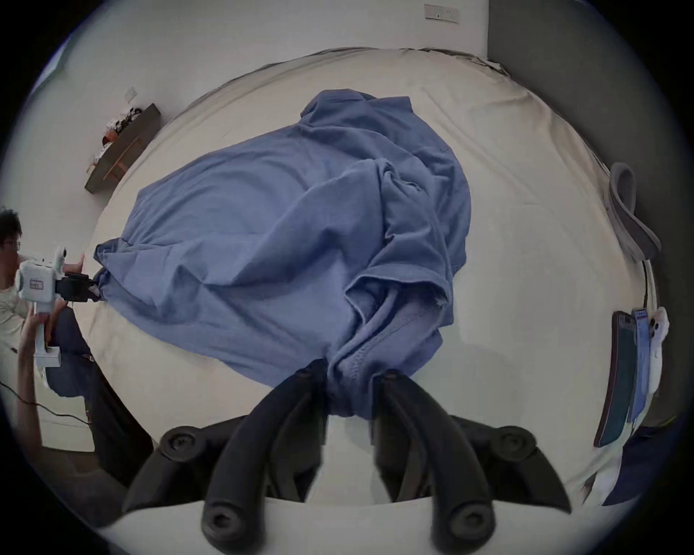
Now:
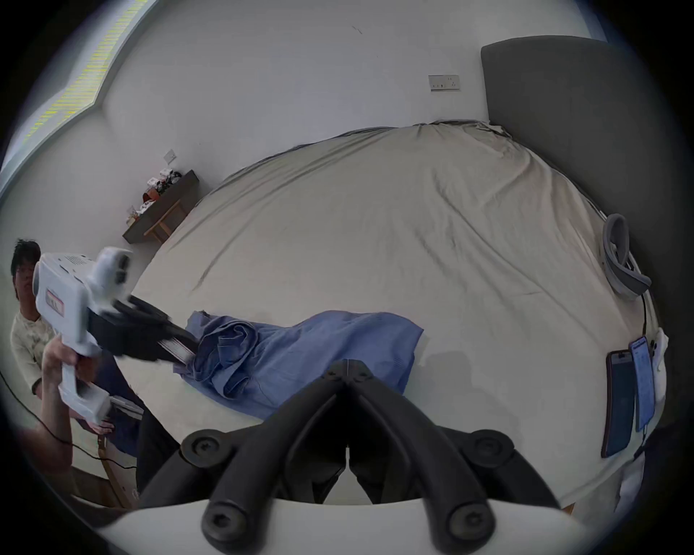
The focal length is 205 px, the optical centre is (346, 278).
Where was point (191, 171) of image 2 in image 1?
[152, 105]
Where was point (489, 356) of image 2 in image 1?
[470, 269]
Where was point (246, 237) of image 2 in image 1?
[189, 150]
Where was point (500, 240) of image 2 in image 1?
[487, 140]
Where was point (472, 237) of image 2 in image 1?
[451, 130]
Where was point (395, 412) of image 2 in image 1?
on the gripper
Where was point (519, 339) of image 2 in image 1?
[515, 253]
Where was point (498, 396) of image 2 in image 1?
[483, 334]
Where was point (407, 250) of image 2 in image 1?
hidden
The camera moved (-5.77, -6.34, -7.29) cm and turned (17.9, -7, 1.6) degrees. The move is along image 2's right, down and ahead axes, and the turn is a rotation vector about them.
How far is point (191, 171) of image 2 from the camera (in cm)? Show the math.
Same point in image 1: (152, 105)
Lens distortion: too large to triangulate
Depth by eye ≈ 130.9 cm
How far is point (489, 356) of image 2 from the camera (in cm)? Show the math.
Same point in image 1: (470, 269)
Lens distortion: too large to triangulate
Depth by eye ≈ 20.0 cm
